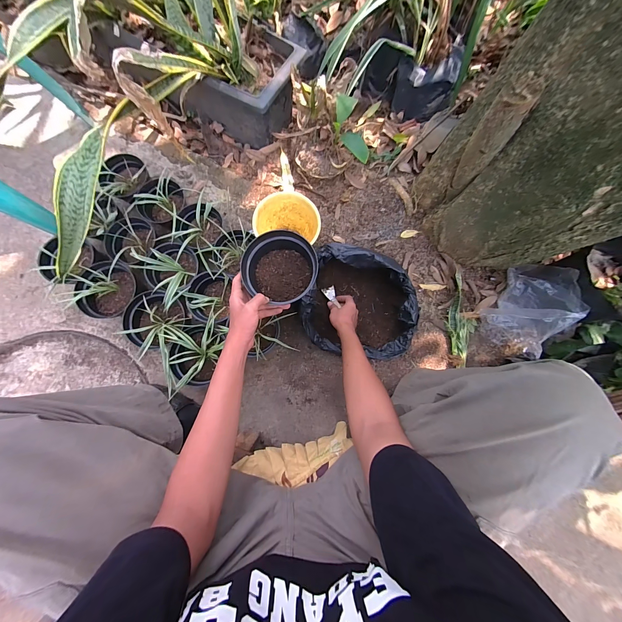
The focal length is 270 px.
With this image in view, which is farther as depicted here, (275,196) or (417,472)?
(275,196)

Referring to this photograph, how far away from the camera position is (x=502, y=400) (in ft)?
1.043

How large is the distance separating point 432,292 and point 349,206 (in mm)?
373

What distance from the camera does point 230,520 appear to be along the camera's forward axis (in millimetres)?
401

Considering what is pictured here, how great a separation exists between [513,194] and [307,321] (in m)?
0.525

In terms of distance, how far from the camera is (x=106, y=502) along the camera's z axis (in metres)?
0.318

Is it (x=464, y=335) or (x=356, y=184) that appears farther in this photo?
(x=356, y=184)

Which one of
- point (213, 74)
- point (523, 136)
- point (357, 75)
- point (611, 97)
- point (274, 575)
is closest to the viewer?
point (274, 575)

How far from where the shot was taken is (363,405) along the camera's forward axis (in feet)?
1.501

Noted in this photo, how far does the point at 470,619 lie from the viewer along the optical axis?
182 millimetres

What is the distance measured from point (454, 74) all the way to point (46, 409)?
1146mm

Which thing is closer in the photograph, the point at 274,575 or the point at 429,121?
the point at 274,575

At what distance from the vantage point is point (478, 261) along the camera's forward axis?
2.439 ft

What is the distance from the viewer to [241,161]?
86.9cm

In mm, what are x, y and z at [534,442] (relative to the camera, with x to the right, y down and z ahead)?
(242, 142, 287)

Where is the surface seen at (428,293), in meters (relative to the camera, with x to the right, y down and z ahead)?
(0.351, -0.054, 0.795)

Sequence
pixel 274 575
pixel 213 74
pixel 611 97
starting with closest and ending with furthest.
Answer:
1. pixel 274 575
2. pixel 611 97
3. pixel 213 74

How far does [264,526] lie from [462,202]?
760 millimetres

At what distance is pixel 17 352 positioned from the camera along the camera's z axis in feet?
2.423

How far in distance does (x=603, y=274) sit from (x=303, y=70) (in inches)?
42.46

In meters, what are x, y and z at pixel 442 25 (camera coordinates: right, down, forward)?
(0.342, -0.743, 0.691)

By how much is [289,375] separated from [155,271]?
18.28 inches

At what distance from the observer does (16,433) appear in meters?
0.286
